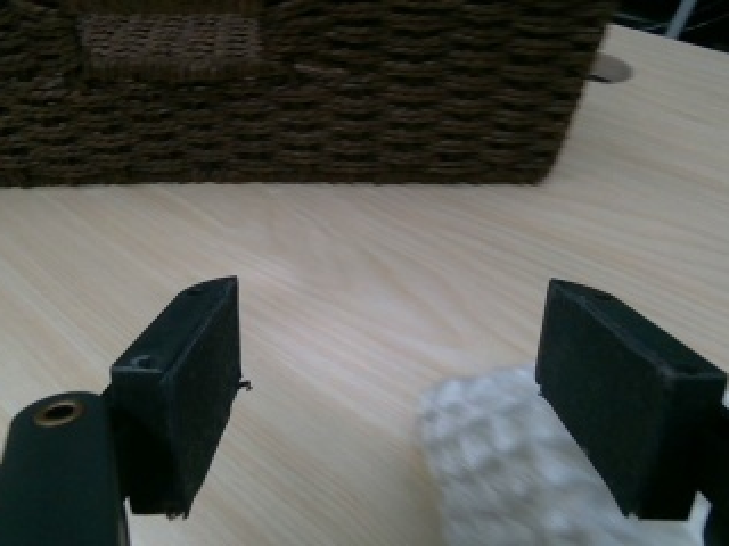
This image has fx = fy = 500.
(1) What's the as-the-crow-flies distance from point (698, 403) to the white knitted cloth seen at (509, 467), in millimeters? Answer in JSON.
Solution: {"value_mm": 95}
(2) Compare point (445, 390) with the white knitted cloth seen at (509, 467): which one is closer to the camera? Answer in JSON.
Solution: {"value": "white knitted cloth seen at (509, 467)"}
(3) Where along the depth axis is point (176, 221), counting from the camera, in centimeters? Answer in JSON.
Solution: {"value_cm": 25.2}
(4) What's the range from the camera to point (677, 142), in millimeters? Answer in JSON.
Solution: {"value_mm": 316}
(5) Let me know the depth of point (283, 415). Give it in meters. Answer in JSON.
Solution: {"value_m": 0.187}
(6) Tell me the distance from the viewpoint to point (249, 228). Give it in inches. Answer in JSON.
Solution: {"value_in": 9.9}
